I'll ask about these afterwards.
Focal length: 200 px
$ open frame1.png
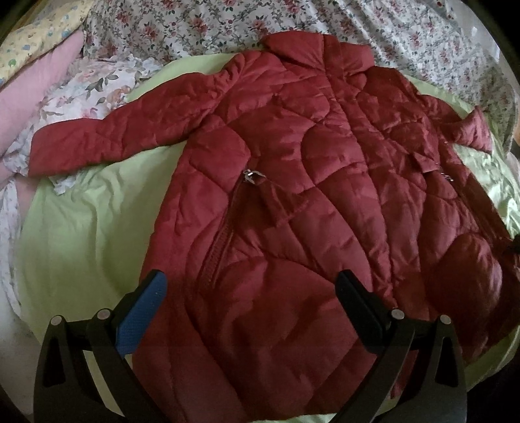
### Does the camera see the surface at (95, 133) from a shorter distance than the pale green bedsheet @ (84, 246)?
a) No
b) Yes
a

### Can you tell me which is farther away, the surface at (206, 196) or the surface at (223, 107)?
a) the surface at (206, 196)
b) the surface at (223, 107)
b

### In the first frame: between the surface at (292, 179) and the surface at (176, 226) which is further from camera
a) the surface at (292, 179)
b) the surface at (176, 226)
a

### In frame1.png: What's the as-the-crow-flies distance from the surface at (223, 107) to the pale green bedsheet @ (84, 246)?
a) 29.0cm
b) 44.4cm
a

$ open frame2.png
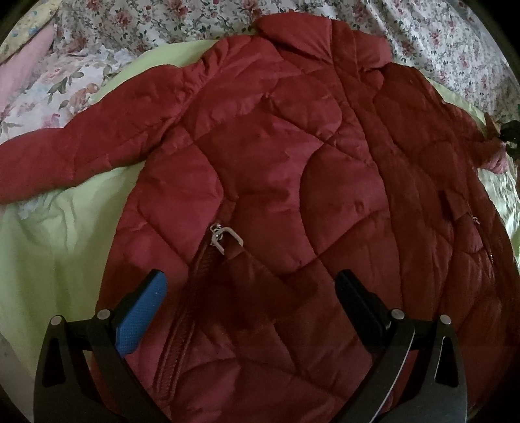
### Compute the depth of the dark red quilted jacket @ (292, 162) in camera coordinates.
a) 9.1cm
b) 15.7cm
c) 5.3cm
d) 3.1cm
b

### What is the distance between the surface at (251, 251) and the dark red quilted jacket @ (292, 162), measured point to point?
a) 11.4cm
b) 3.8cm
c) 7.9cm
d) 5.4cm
c

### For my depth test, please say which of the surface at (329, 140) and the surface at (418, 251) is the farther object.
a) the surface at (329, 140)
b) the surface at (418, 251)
a

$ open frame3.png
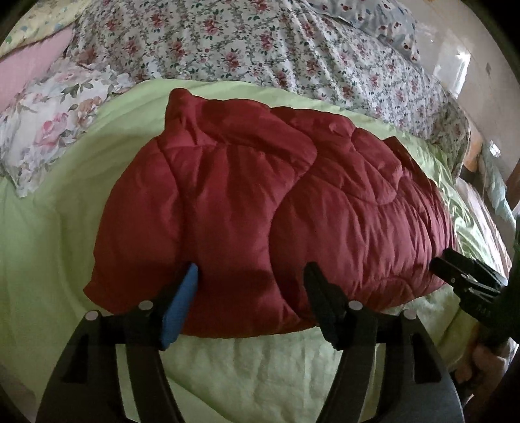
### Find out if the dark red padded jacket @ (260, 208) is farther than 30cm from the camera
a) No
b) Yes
a

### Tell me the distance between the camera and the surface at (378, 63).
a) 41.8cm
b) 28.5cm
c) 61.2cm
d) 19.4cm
a

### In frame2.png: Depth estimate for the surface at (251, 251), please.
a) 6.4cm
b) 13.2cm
b

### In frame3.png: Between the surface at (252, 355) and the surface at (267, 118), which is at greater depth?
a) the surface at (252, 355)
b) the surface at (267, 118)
b

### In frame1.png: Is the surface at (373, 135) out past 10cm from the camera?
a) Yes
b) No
a

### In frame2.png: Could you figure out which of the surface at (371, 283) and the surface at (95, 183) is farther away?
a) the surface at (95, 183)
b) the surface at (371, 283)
a

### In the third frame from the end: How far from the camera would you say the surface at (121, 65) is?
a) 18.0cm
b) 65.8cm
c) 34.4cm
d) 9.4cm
c

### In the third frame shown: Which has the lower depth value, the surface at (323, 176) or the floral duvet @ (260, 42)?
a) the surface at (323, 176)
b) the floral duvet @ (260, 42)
a

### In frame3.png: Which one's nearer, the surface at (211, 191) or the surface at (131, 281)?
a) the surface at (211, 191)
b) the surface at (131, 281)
b

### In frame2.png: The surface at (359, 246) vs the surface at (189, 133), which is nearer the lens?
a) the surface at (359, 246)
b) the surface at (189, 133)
a

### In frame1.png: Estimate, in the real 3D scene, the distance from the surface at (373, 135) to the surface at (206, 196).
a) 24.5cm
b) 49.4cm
a

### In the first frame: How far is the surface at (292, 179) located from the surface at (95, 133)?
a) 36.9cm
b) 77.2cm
a

